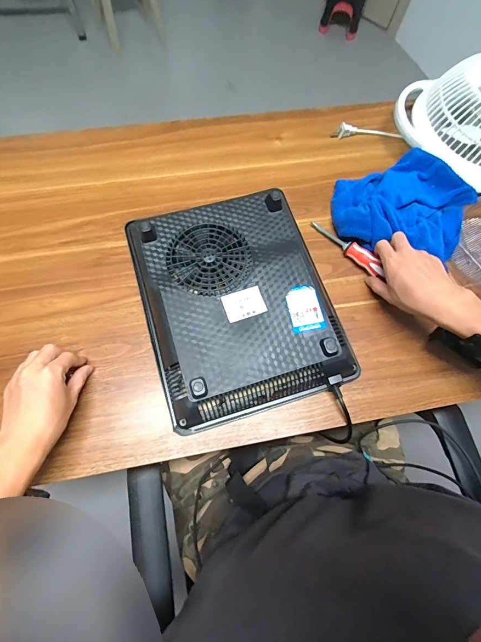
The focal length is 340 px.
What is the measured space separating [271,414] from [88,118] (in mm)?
2375

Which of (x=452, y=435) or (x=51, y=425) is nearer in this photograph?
(x=51, y=425)

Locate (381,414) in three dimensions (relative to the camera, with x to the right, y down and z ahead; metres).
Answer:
(0.200, 0.132, 0.485)

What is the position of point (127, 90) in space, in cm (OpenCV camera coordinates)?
(-71.5, -145.5, 208.2)

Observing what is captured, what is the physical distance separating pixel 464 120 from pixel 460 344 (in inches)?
16.10

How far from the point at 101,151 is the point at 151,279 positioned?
1.010 ft

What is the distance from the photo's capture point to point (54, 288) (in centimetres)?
52.0

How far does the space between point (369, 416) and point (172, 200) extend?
47.2cm

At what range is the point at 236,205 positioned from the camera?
0.54 m

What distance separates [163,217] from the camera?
1.717ft

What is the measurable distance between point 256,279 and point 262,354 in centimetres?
10.9

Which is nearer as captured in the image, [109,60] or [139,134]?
[139,134]

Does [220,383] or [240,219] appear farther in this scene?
[240,219]

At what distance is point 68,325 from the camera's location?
1.654 ft

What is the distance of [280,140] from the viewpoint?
2.132 ft

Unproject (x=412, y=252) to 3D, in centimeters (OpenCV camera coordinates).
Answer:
(24.0, -9.6, 47.0)

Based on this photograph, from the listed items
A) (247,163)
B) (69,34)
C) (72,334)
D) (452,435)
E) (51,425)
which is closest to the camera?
(51,425)

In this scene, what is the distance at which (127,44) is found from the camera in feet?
6.39

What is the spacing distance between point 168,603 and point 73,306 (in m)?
0.45

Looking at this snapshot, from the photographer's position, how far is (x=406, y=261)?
46.1 centimetres

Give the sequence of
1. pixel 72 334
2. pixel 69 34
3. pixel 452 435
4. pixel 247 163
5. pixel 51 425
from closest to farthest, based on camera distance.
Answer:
pixel 51 425 → pixel 72 334 → pixel 452 435 → pixel 247 163 → pixel 69 34

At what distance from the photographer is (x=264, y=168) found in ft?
2.04

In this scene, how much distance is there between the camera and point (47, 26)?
1791 mm
